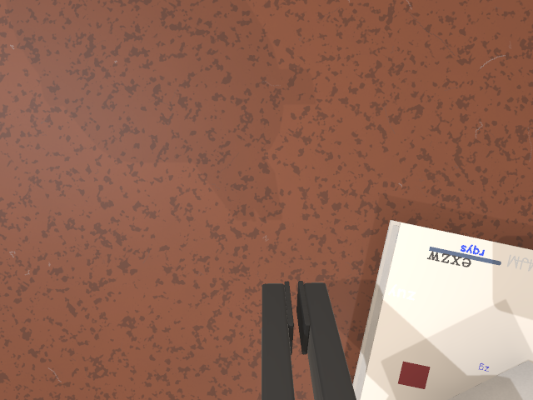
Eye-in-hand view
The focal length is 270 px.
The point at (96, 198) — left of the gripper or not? Yep.
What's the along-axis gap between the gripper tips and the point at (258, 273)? 2.7 centimeters.
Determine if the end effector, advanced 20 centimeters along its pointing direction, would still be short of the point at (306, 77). Nope.
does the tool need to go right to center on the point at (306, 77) Yep.
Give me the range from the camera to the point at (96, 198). 13.2 centimeters.
